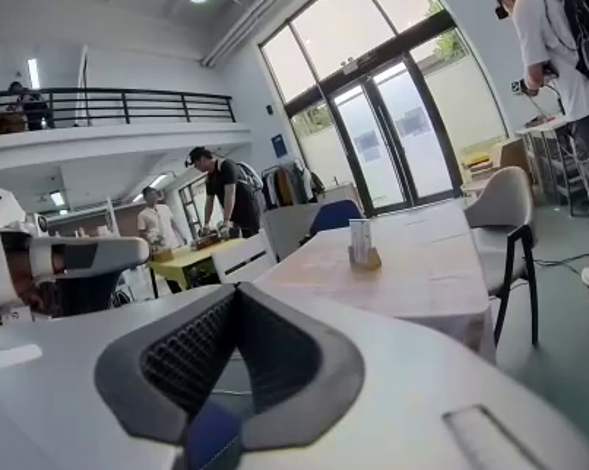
### How far away from the viewer does point x=214, y=137 sit (centimeters)?
395

### I'd like the distance from the camera to point x=183, y=12. Use centimeters.
299

### Give the 3D distance separating point x=252, y=40 and point x=256, y=45. Use centimeters.
18

### How far away from the viewer does point x=252, y=40 sit (centimeters)?
365

### Let me know the depth of point x=370, y=240. Use centimeters.
67

